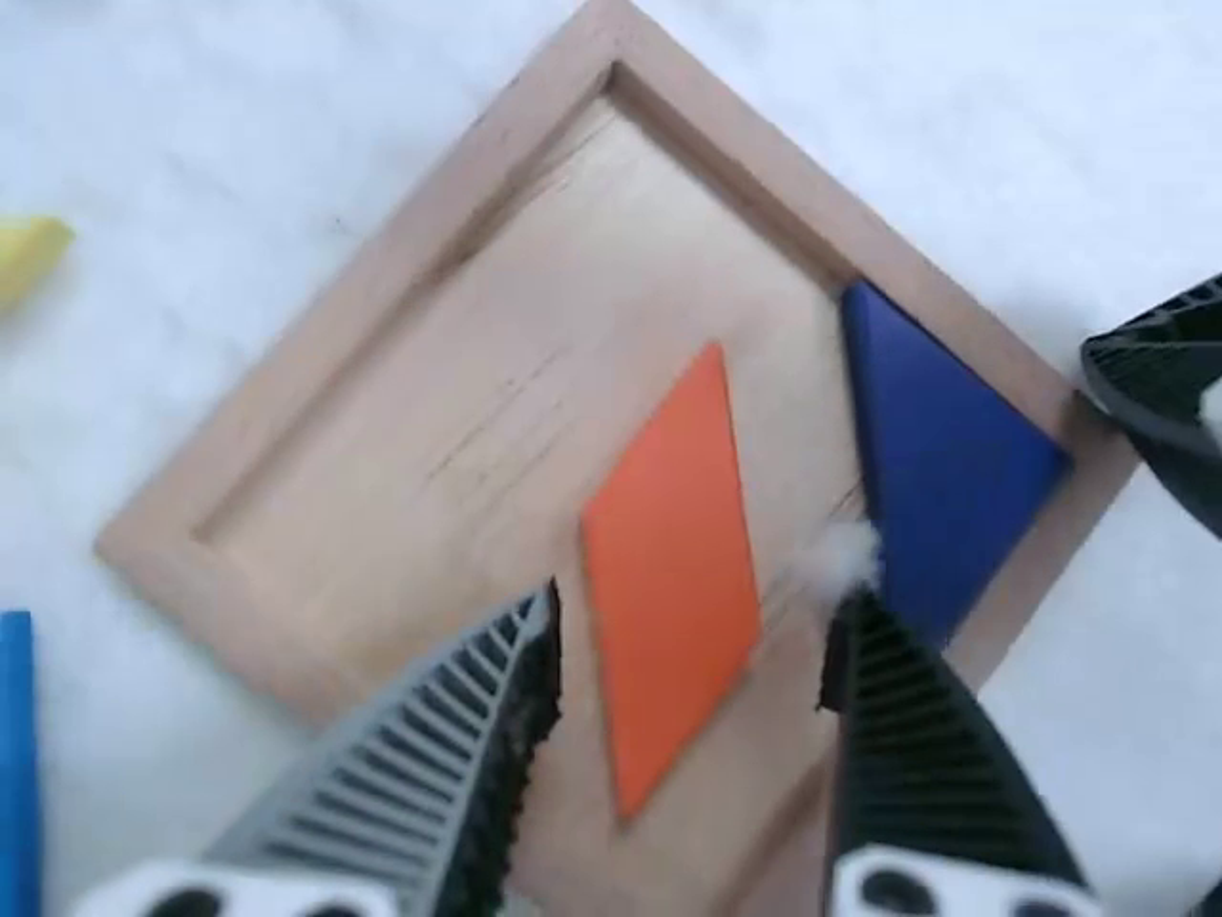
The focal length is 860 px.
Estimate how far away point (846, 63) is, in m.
0.158
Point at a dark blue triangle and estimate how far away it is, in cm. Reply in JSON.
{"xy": [936, 480], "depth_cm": 14.3}
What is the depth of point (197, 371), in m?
0.140
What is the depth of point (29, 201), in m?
0.141
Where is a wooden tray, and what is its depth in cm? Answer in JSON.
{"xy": [365, 285], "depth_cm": 14.2}
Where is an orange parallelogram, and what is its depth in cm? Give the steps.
Position in the image: (669, 595)
Edges: (586, 592), (752, 569)
Size in the image = √((752 − 586)² + (592 − 569)²) = 168 px
Actual size ≈ 2.8 cm
Distance = focal length × actual size ÷ size in the image = 860 × 2.8 ÷ 168 = 14.3 cm
